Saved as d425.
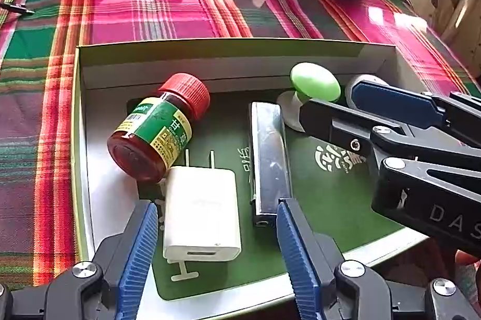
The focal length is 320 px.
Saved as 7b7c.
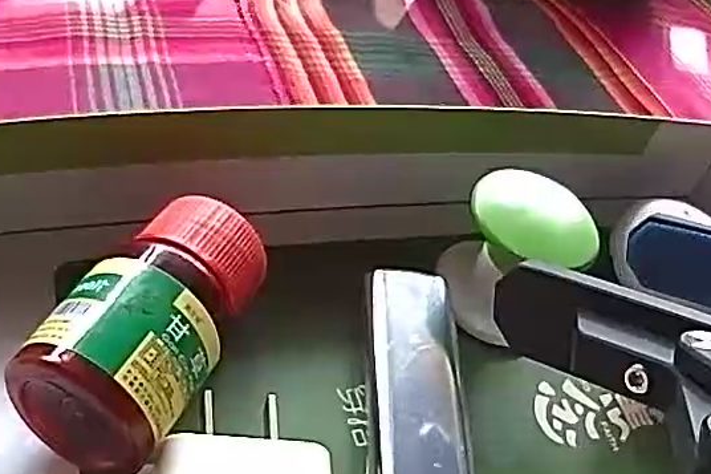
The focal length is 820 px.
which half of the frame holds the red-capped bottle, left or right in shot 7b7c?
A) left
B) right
A)
